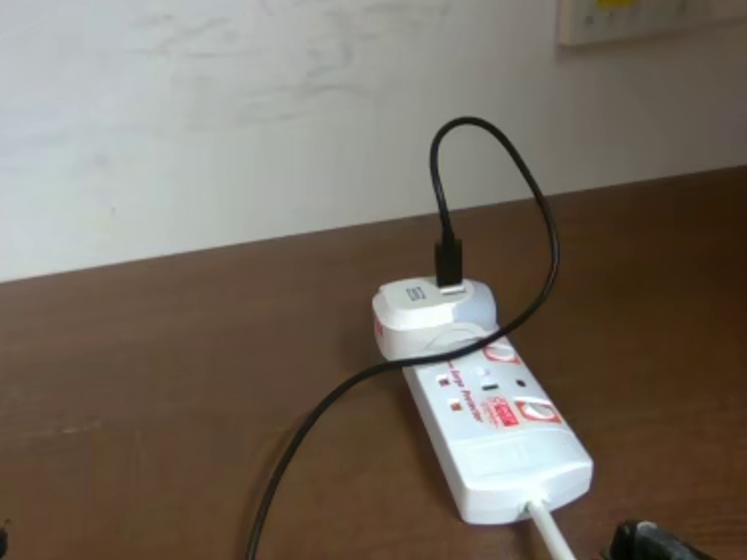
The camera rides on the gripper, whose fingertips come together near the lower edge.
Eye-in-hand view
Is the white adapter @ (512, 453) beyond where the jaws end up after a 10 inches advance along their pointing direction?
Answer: No.
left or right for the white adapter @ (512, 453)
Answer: right
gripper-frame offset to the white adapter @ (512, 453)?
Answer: 3.9 inches right; 4.7 inches down; 7.1 inches forward.
